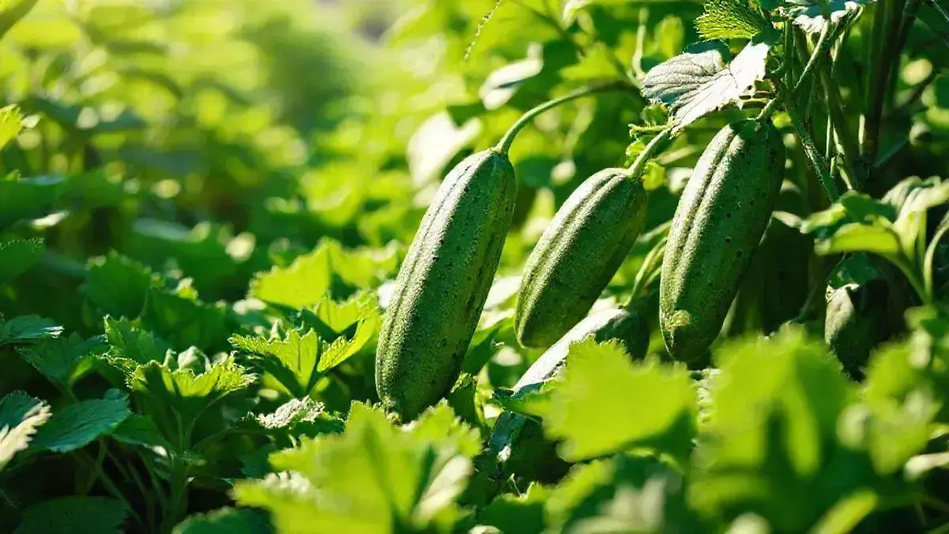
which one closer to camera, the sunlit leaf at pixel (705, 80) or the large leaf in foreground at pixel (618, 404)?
The large leaf in foreground
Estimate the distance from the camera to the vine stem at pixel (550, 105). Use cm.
~65.8 centimeters
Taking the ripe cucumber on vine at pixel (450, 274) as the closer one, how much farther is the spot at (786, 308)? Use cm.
~9.7 centimeters
